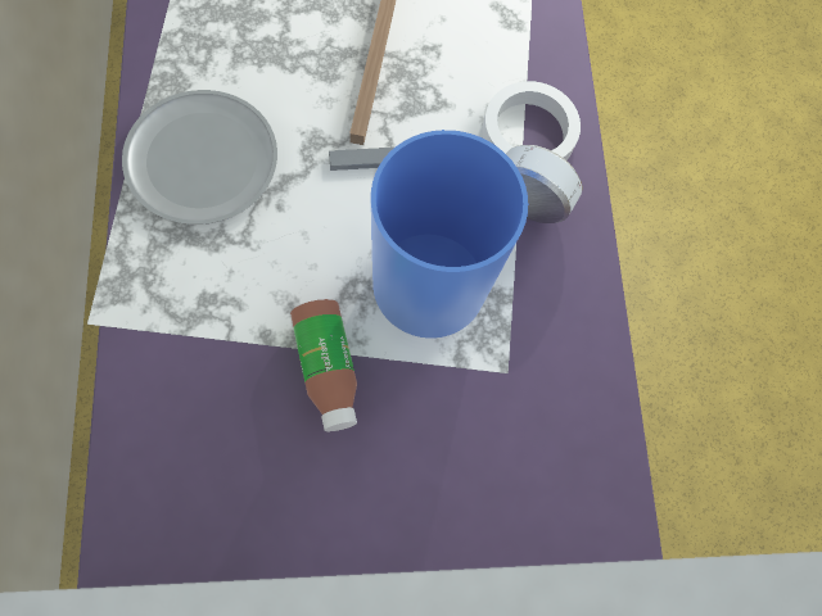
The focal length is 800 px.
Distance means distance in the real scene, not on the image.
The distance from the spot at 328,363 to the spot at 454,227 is 18.8 centimeters.
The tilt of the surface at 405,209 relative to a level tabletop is 88 degrees.
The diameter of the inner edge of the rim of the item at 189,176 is 14.8 centimeters.
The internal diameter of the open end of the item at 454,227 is 11.5 centimeters.
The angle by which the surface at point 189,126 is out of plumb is 90 degrees.
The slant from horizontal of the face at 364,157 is 1 degree.
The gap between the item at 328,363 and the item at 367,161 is 15.6 centimeters.
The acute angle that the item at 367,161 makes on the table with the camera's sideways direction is 6 degrees.
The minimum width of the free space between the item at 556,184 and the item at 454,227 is 5.6 centimeters.
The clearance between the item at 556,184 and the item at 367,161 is 10.0 centimeters.
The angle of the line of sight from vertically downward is 20 degrees.
